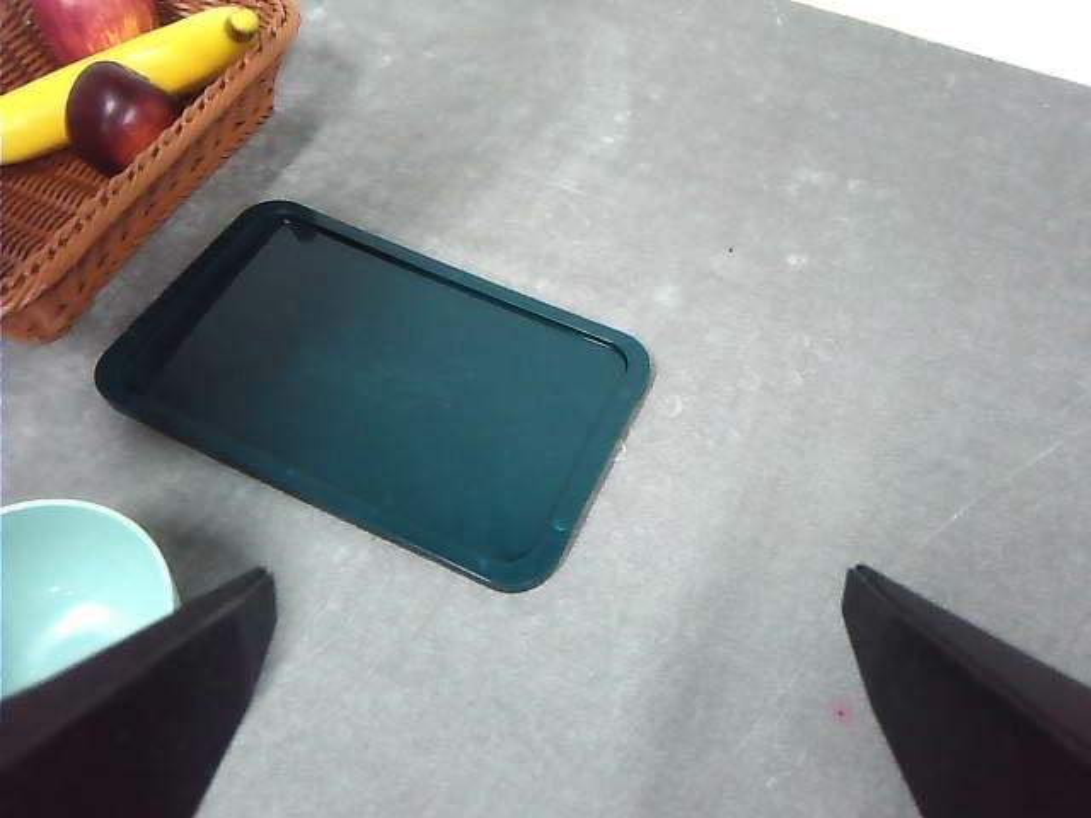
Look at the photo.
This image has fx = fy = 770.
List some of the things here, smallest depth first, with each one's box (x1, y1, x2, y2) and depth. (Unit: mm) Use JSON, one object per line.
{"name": "light turquoise bowl", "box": [0, 499, 177, 695], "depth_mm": 348}
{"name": "brown wicker basket", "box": [0, 0, 300, 341], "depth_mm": 386}
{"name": "dark green tray", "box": [95, 203, 649, 591], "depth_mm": 406}
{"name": "red apple", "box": [66, 61, 182, 176], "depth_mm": 428}
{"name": "yellow banana", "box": [0, 7, 259, 165], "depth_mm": 456}

